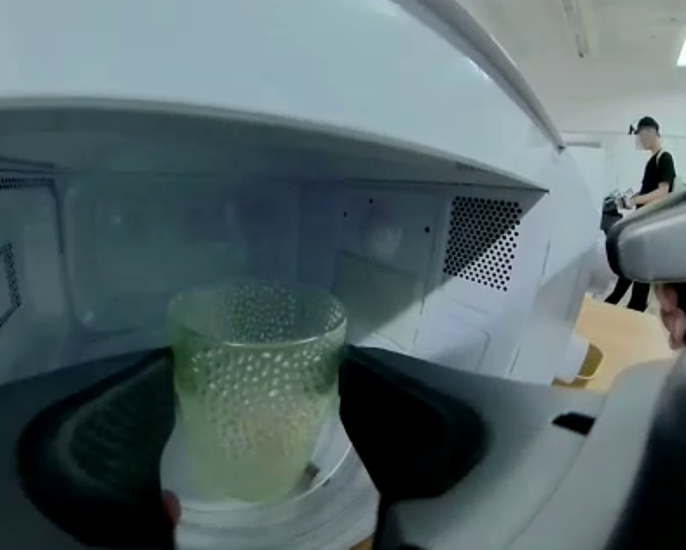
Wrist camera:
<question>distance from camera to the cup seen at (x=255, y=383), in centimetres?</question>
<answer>Around 8.3 cm</answer>
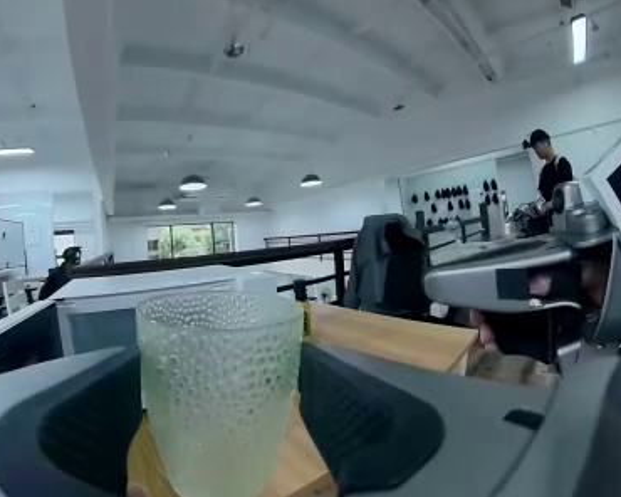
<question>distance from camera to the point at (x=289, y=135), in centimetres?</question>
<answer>Around 589.6 cm</answer>
